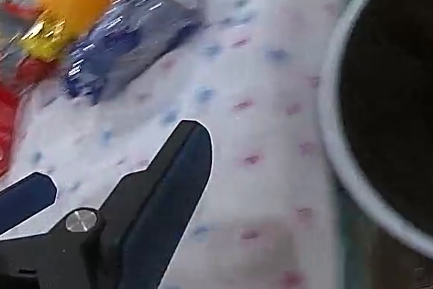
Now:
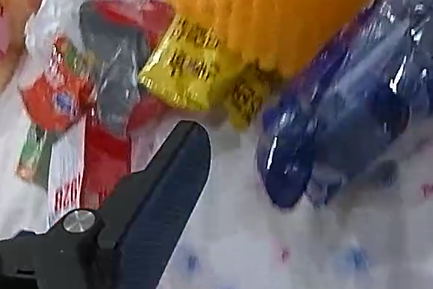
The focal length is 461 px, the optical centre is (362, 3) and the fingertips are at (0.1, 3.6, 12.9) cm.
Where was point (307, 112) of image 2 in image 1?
[80, 49]
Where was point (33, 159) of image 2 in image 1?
out of view
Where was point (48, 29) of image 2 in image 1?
out of view
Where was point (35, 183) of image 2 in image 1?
out of view
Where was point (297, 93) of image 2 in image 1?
[80, 43]
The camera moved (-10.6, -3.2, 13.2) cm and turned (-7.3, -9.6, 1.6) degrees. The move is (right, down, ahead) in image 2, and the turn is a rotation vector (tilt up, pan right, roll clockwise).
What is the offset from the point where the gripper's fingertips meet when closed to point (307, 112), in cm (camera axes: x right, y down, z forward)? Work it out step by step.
Same point in image 1: (80, 49)
Lens distortion: too large to triangulate
Depth ≈ 12.3 cm
Right of the camera = (x - centre x) * depth / focal length = (307 - 362) * 12.3 / 461 = -1.5 cm
Down from the camera = (y - centre y) * depth / focal length = (112 - 3) * 12.3 / 461 = 2.9 cm
From the fingertips = (right, down, depth) - fingertips = (-1.5, 2.9, 12.3) - (0.1, 3.6, 12.9) = (-1.6, -0.7, -0.6) cm
Would closing now pinch that exact spot? yes
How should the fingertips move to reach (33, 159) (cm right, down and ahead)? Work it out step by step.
Same point in image 1: out of view, so can't triangulate
Depth ≈ 24.0 cm
Right of the camera ≈ -22.3 cm
Down from the camera ≈ 10.6 cm
From the fingertips = (right, down, depth) - fingertips = (-22.3, 10.6, 24.0) - (0.1, 3.6, 12.9) = (-22.4, 7.0, 11.1) cm
Would closing now pinch that exact spot? no
